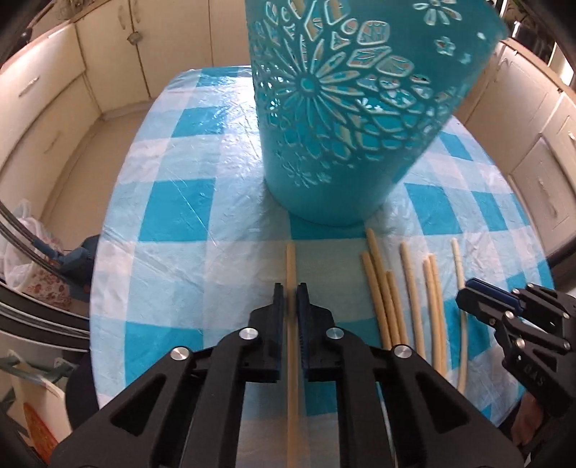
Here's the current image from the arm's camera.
Which one is more distant from the lens: the spot at x=331, y=358 or the spot at x=230, y=167? I think the spot at x=230, y=167.
The spot at x=380, y=135 is less than 3.4 centimeters from camera, true? Answer yes or no. No
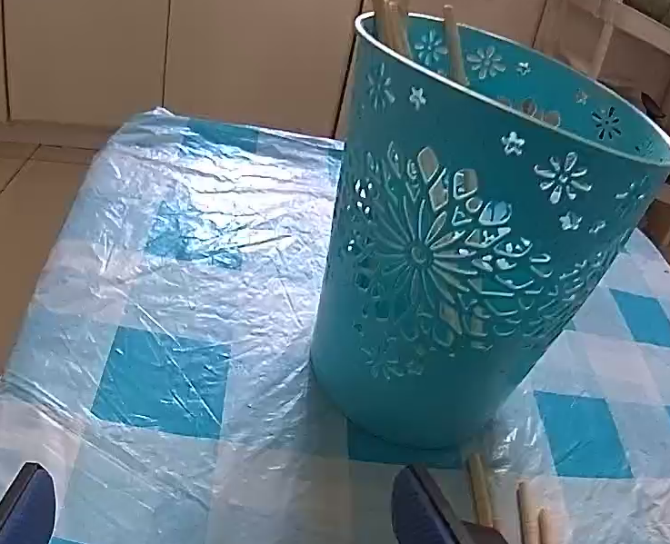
Which one is more distant from the lens: the spot at x=546, y=72 or the spot at x=15, y=418? I think the spot at x=546, y=72.
The spot at x=535, y=41 is less than 200 centimeters from camera, true? Answer yes or no. Yes
